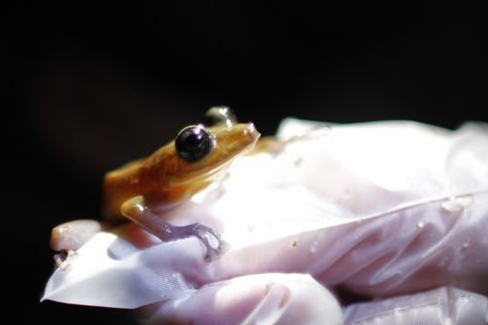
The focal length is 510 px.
camera-to-small frog at x=168, y=183 distance: 11.8cm
estimated depth of the surface at x=247, y=179: 12.6cm
straight-line distance the surface at x=354, y=266 to the small frog at x=168, y=183: 4.7cm
